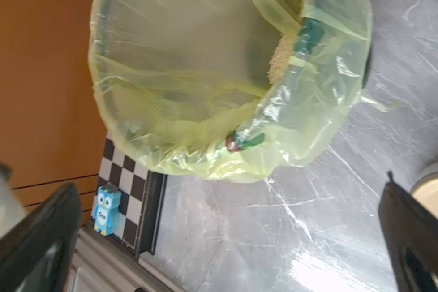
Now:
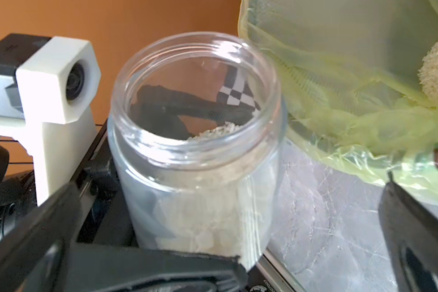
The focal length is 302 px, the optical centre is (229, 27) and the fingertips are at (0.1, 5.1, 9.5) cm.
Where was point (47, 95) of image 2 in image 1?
out of view
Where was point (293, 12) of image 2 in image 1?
[144, 38]
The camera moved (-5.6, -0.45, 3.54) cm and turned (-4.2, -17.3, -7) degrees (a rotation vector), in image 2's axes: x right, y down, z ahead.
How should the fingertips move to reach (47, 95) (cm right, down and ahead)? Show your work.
Match in image 1: out of view, so can't triangulate
Estimated depth ≈ 13.8 cm
Right of the camera ≈ -8.3 cm
Down from the camera ≈ 2.9 cm
Offset = (right, down, depth) - fingertips = (-8.3, 2.9, 13.8) - (0.1, 5.1, 9.5) = (-8.4, -2.2, 4.3) cm
Is that point where the fingertips would close? no
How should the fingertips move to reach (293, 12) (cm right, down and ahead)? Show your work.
Match in image 1: (144, 38)
Lens distortion: small
Corrected for the turn = (144, 38) rotated by (4.2, 17.3, 7) degrees = (238, 11)
Parallax in x = 238 - 293 = -55 px
Pixels from centre = 238 - 229 = 9 px
Depth = (focal length * move right - pixels from centre * move ahead) / parallax = (302 * (-5.6) - 9 * 3.54) / (-55) = (-1691.2 - 31.86) / (-55) = -1723.06 / (-55) = 31.3 cm
Right of the camera = (x - centre x) * depth / focal length = (293 - 229) * 31.3 / 302 = 6.6 cm
Down from the camera = (y - centre y) * depth / focal length = (12 - 27) * 31.3 / 302 = -1.6 cm
Offset = (right, down, depth) - fingertips = (6.6, -1.6, 31.3) - (0.1, 5.1, 9.5) = (6.5, -6.7, 21.8) cm
Is that point where the fingertips would close? no
